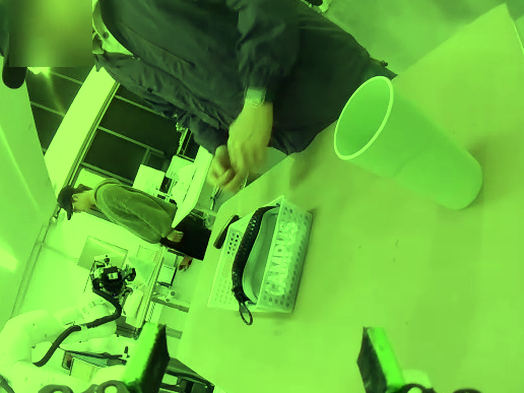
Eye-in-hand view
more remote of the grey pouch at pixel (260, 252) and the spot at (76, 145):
the spot at (76, 145)
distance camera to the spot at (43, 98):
518 centimetres
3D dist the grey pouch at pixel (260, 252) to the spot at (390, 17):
251 centimetres
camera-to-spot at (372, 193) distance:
55 centimetres
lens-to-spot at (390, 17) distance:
245 centimetres
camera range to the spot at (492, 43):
40 centimetres
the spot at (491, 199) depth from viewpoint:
34 centimetres
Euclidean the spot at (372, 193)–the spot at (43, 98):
620 centimetres
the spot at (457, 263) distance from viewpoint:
35 centimetres
